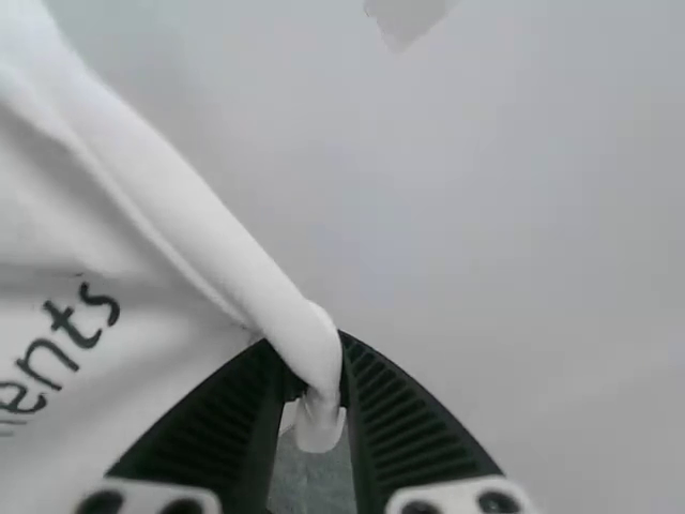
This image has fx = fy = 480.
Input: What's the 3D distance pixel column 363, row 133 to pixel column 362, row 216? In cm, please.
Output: approx. 7.6 cm
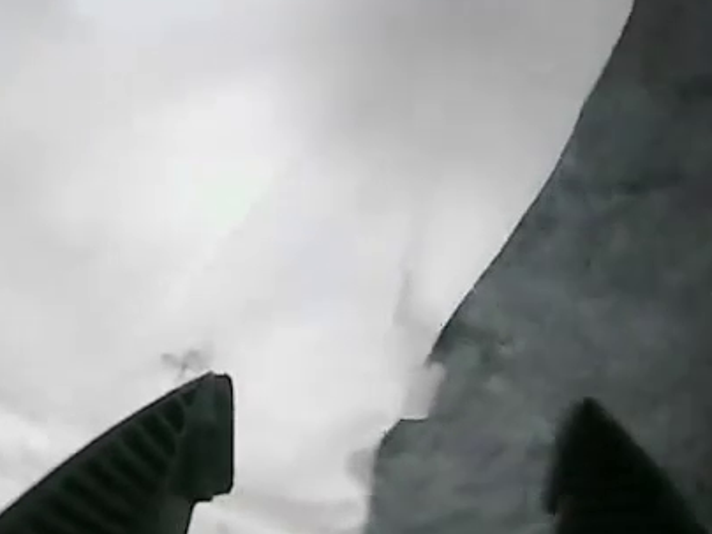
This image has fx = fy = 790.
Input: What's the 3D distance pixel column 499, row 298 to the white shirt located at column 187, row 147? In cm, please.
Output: approx. 8.5 cm
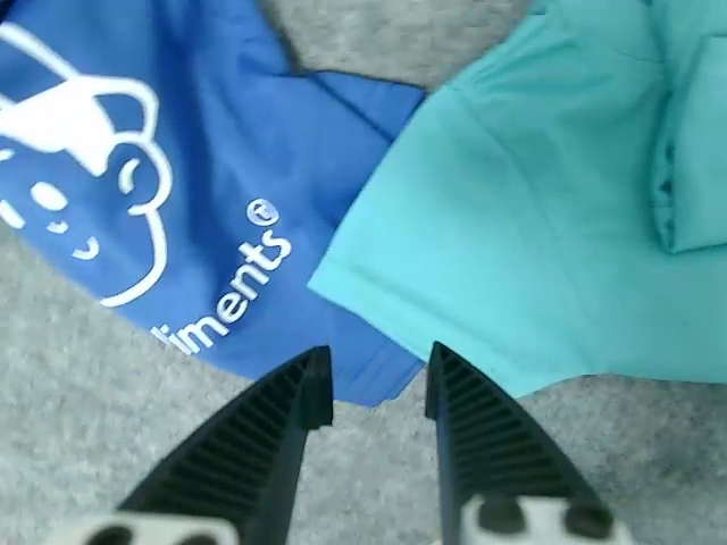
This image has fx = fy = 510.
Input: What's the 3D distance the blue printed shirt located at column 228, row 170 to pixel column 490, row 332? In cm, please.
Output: approx. 12.2 cm
